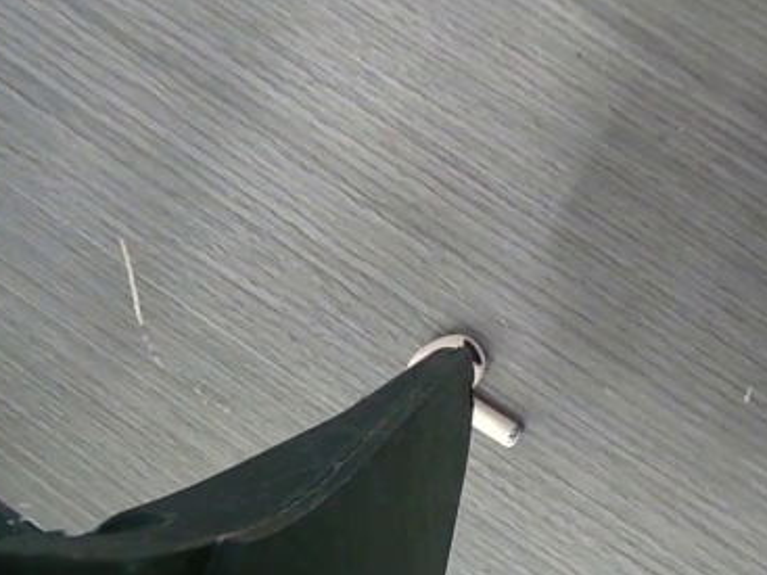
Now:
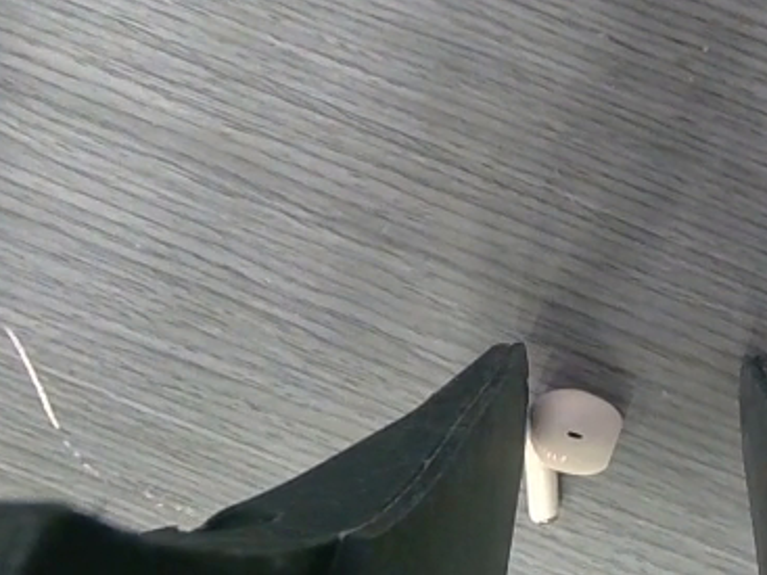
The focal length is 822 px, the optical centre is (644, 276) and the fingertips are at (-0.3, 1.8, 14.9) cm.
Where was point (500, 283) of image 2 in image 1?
[495, 278]
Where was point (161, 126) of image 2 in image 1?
[265, 108]
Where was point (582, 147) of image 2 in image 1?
[575, 185]
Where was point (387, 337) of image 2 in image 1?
[404, 304]
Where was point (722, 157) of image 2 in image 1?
[680, 214]
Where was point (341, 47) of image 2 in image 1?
[410, 75]
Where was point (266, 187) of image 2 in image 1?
[334, 169]
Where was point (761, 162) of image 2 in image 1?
[710, 224]
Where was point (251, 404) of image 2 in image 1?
[291, 335]
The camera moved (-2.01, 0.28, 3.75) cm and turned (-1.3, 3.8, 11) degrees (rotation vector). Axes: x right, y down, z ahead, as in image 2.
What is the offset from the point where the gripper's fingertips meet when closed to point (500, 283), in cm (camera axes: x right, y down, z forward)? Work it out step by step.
In image 1: (495, 278)
Lens distortion: small
With the camera's turn undone = (495, 278) rotated by (1.3, -3.8, -11) degrees = (440, 293)
Shift in x = 440 - 500 = -60 px
Pixels from centre = 440 - 644 = -204 px
Depth = (focal length * move right - pixels from centre * move ahead) / shift = (822 * (-2.01) - (-204) * 3.75) / (-60) = (-1652.22 - (-765)) / (-60) = -887.22 / (-60) = 14.8 cm
Right of the camera = (x - centre x) * depth / focal length = (500 - 644) * 14.8 / 822 = -2.6 cm
Down from the camera = (y - centre y) * depth / focal length = (283 - 276) * 14.8 / 822 = 0.1 cm
Offset = (right, down, depth) - fingertips = (-2.6, 0.1, 14.8) - (-0.3, 1.8, 14.9) = (-2.3, -1.7, -0.1) cm
Between the fingers? maybe
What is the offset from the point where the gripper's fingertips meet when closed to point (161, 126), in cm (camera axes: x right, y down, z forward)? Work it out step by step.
In image 1: (265, 108)
Lens distortion: small
With the camera's turn undone = (265, 108) rotated by (1.3, -3.8, -11) degrees = (167, 166)
Shift in y = 166 - 126 = 40 px
Pixels from centre = 166 - 276 = -110 px
Depth = (focal length * move down - pixels from centre * move ahead) / shift = (822 * 0.28 - (-110) * 3.75) / 40 = (230.16 - (-412.5)) / 40 = 642.66 / 40 = 16.1 cm
Right of the camera ~ -9.6 cm
Down from the camera ~ -3.0 cm
Offset = (right, down, depth) - fingertips = (-9.6, -3.0, 16.1) - (-0.3, 1.8, 14.9) = (-9.3, -4.8, 1.2) cm
Between the fingers? no
